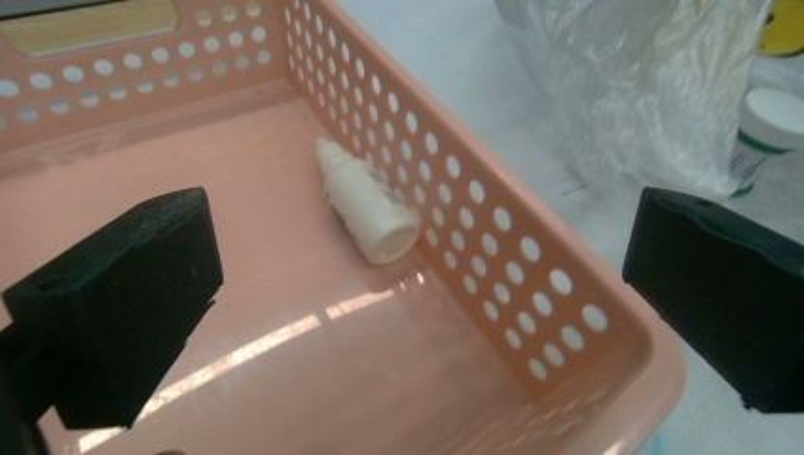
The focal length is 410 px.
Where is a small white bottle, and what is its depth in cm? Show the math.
Pixel: (368, 203)
Opposite edges: (339, 216), (384, 175)
Span in pixels = √((384 − 339)² + (216 − 175)²) = 61 px
Physical span ≈ 3.1 cm
Depth = focal length × physical span / span in pixels = 410 × 3.1 / 61 = 20.8 cm
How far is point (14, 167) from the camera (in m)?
0.229
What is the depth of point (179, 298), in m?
0.070
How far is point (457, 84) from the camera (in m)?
0.309
